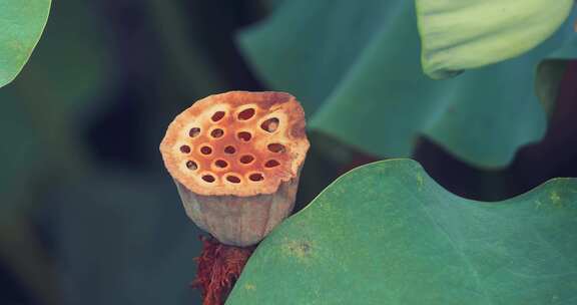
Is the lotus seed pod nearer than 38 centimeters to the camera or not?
nope
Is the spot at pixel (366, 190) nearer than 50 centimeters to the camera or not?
nope
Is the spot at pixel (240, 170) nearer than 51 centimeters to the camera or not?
nope
